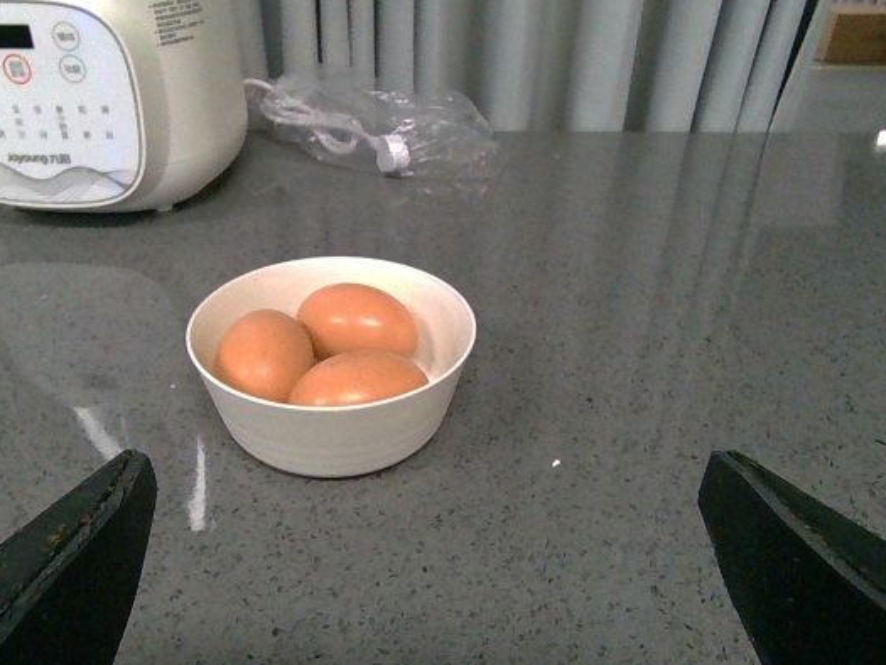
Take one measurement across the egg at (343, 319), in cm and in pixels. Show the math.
Real size ≈ 5.0 cm
Endpoints: (299, 321), (412, 317)
Size in the image = √((412 − 299)² + (321 − 317)²) = 113 px
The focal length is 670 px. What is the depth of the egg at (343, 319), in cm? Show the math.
Distance from the camera = focal length × real size / size in the image = 670 × 5.0 / 113 = 29.6 cm
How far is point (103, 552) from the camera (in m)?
0.085
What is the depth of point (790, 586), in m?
0.081
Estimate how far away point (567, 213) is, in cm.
49.9
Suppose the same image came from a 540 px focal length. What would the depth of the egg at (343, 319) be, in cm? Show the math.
Distance from the camera = focal length × real size / size in the image = 540 × 5.0 / 113 = 23.9 cm
